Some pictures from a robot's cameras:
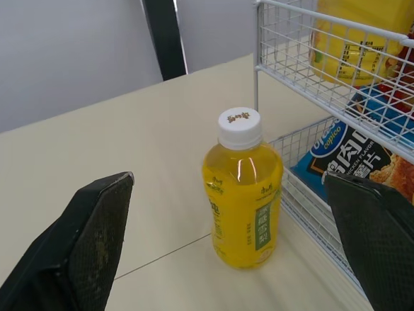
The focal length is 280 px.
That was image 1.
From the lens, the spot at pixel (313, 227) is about 0.285 m away.
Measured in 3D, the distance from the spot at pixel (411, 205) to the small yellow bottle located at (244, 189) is 0.128 m.
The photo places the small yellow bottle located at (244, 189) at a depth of 0.194 m.
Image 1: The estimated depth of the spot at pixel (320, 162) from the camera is 0.281 m.
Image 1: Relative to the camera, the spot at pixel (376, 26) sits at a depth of 0.176 m.
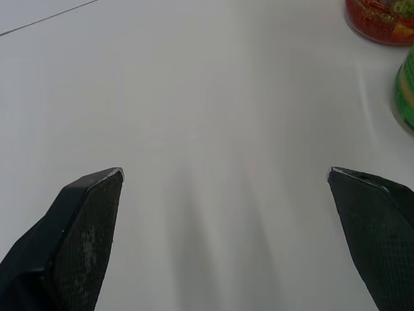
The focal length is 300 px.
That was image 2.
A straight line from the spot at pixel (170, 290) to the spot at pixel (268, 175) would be 0.076 m long.
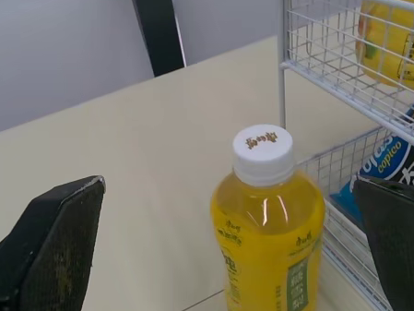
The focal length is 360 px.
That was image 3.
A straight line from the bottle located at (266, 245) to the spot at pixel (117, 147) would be 0.312 m long.
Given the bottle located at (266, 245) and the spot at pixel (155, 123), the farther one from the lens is the spot at pixel (155, 123).
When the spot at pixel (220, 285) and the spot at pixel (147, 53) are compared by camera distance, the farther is the spot at pixel (147, 53).
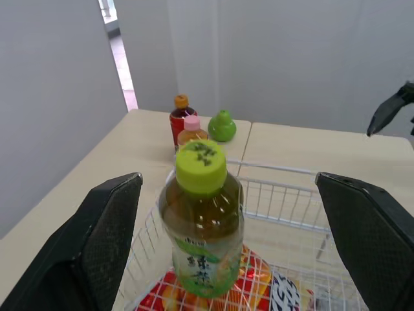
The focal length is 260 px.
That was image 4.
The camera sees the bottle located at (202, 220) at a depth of 0.154 m.
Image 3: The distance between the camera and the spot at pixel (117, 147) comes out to 0.454 m.
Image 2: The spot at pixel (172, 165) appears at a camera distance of 0.173 m.
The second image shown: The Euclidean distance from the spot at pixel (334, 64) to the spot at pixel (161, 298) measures 0.160 m.
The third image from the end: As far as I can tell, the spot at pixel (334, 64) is 0.178 m from the camera.
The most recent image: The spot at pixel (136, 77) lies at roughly 0.940 m from the camera.
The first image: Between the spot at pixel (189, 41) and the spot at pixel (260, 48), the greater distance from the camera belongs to the spot at pixel (189, 41).
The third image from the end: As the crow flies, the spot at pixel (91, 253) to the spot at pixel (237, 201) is 0.096 m.
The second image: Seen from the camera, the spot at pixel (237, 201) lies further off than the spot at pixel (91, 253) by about 0.085 m.
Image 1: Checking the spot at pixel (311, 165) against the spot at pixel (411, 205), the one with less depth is the spot at pixel (411, 205).
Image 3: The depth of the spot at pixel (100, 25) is 0.654 m.
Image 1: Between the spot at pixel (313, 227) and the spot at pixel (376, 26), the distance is 0.191 m.
